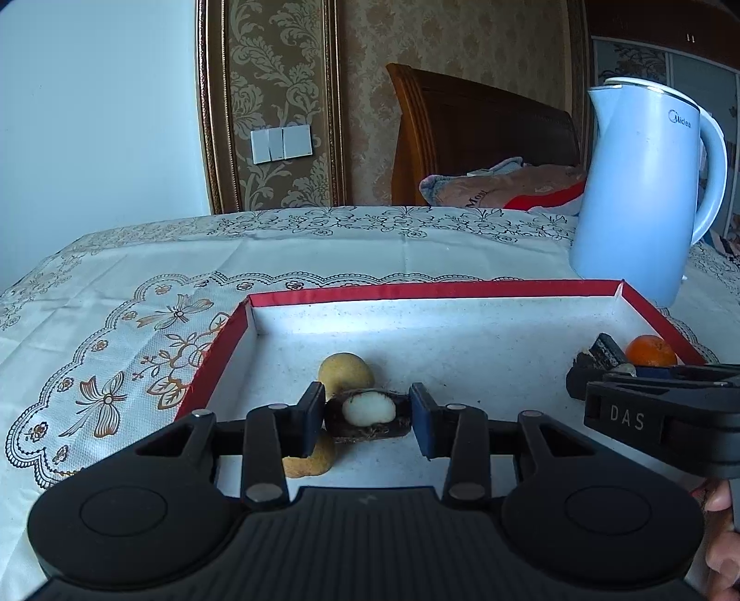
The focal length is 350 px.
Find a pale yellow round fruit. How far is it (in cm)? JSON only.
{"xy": [342, 372], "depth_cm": 18.3}
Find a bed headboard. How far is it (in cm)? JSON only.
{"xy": [458, 126], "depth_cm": 113.9}
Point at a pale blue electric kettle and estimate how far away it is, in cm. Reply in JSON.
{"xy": [641, 222], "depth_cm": 25.5}
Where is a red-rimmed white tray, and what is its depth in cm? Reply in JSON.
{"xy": [497, 347], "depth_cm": 22.9}
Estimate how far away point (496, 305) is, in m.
0.25
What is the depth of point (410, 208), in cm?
54.0
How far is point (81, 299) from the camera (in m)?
0.32
